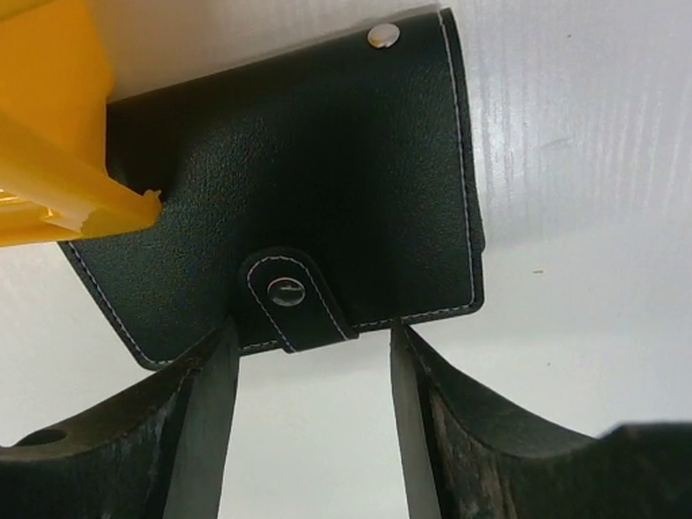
Camera distance of the spot at pixel x=423, y=199? Answer in cm. Tell me briefly.
13.0 centimeters from the camera.

Camera distance of the spot at pixel x=280, y=230? Answer in cm. Tell me briefly.
13.2 centimeters from the camera.

Camera distance of the spot at pixel x=621, y=281? Answer in cm. Tell me briefly.
17.3 centimeters from the camera.

Camera distance of the spot at pixel x=165, y=391? Answer in cm. Tell me briefly.
9.3 centimeters from the camera.

Camera distance of the spot at pixel x=587, y=404? Answer in cm. Tell me briefly.
20.5 centimeters from the camera.

Camera distance of the spot at pixel x=288, y=166? Answer in cm. Tell me briefly.
12.3 centimeters from the camera.

